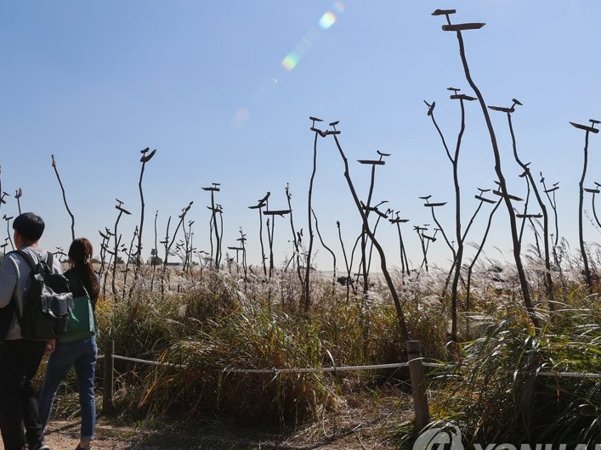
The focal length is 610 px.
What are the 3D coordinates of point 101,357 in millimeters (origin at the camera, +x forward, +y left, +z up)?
(5643, 1828, -1215)

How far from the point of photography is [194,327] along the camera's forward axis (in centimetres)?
618

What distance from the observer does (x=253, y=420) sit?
491 centimetres

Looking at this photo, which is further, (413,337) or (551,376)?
(413,337)

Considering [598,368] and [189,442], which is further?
[189,442]

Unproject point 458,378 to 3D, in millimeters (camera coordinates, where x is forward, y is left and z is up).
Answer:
(4304, -1100, -1069)

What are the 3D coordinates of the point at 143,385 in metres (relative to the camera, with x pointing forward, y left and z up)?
(5.38, 1.38, -1.41)

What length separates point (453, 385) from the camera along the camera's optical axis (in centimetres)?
430

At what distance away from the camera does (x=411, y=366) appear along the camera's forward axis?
4.17 m

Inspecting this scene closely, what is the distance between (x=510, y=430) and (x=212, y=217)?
6.73m

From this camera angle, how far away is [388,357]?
6.13 meters

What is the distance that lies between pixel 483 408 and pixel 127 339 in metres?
3.93

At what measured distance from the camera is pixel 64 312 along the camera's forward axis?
3875 mm

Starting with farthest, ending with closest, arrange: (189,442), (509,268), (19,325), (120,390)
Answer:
(509,268), (120,390), (189,442), (19,325)

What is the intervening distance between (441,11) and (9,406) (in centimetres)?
451

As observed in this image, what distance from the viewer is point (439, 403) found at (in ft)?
14.0

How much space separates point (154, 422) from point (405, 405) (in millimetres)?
2066

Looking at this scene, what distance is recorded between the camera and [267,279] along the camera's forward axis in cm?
782

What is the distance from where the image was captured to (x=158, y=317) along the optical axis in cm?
645

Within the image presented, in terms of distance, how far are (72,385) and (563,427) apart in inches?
179

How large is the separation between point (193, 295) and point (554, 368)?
404cm

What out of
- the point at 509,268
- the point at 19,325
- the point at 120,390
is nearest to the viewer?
the point at 19,325

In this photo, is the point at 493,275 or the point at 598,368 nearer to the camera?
the point at 598,368
